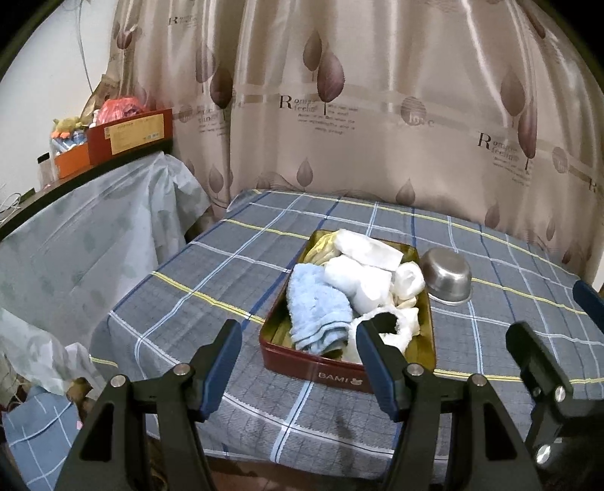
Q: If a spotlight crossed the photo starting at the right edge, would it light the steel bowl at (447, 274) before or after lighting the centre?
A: before
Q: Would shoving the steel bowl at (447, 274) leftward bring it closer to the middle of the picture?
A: yes
